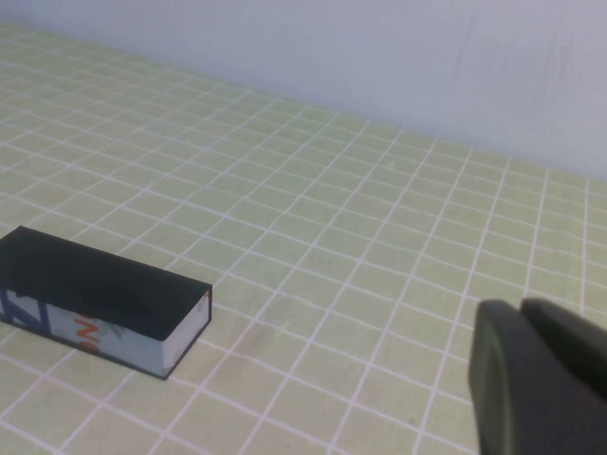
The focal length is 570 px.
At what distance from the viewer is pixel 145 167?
0.651 meters

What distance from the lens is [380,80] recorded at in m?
0.796

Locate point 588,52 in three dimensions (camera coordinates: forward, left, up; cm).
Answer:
(67.2, -33.3, 21.7)

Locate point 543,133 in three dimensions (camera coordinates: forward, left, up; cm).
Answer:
(73.8, -30.8, 13.6)

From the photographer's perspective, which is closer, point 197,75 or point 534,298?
point 534,298

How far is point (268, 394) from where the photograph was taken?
1.315ft

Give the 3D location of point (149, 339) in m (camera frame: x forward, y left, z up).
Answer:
(0.385, 0.102, -0.067)

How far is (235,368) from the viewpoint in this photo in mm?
418

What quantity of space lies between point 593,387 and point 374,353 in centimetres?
37.3

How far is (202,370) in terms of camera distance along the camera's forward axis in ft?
1.358

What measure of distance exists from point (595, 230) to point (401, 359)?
0.322 meters

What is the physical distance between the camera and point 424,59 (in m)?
0.756

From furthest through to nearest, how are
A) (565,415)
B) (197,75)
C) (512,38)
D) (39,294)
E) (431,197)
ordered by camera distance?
(197,75) > (512,38) > (431,197) > (39,294) > (565,415)

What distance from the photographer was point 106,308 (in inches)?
15.87

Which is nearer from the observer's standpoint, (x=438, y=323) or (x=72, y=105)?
(x=438, y=323)

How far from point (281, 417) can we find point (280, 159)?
37.9 centimetres

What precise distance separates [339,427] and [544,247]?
32.5cm

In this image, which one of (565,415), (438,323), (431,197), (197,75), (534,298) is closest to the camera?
(565,415)

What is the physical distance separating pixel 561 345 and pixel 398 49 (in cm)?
72.6

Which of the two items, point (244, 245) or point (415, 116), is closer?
point (244, 245)

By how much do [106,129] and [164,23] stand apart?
0.899 feet

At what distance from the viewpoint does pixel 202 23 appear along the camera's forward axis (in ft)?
2.867

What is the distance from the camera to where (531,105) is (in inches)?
28.68
